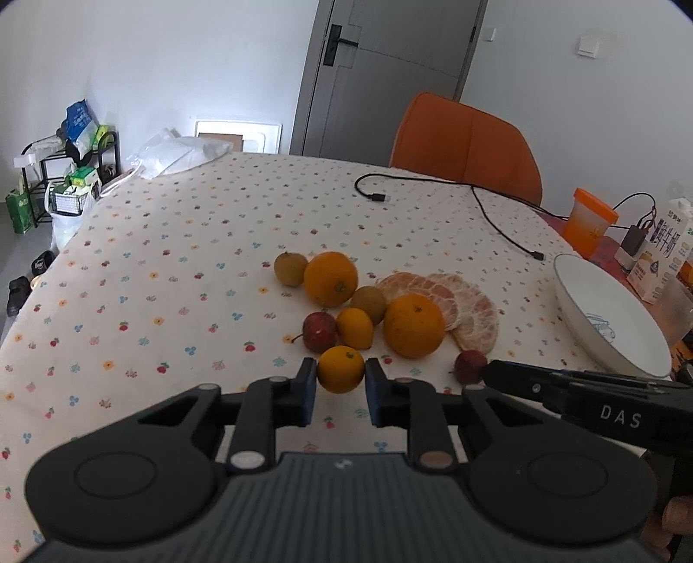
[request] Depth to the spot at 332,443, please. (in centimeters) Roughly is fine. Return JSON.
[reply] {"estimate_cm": 16}
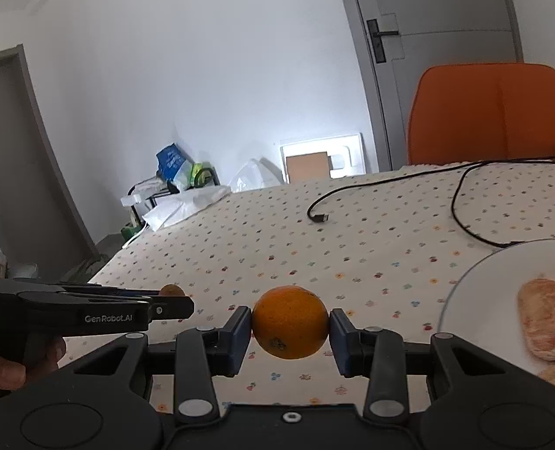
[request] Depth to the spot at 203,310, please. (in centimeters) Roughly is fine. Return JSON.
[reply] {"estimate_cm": 32}
